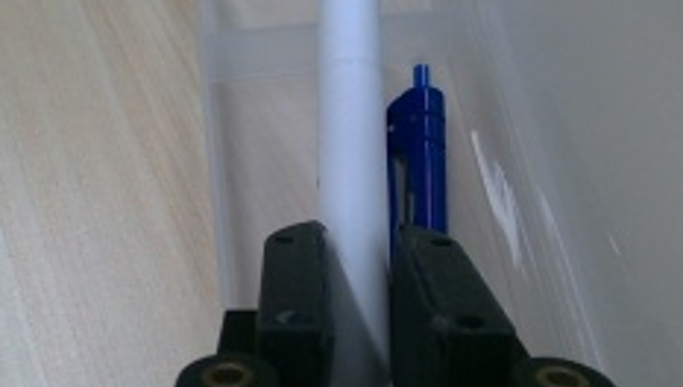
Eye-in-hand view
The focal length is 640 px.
Input: Is the blue pen @ (x=414, y=148) less than 10 centimeters away from where the picture was taken? Format: JSON
Output: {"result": false}
Input: Is the surface at (x=593, y=353) less than 20 centimeters away from where the picture was taken? Format: JSON
Output: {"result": true}
Input: Is the surface at (x=300, y=379) less than 4 centimeters away from where the picture was taken? Format: JSON
Output: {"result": false}
Input: Is the white pen @ (x=350, y=142) less than 5 centimeters away from where the picture was taken? Format: JSON
Output: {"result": false}
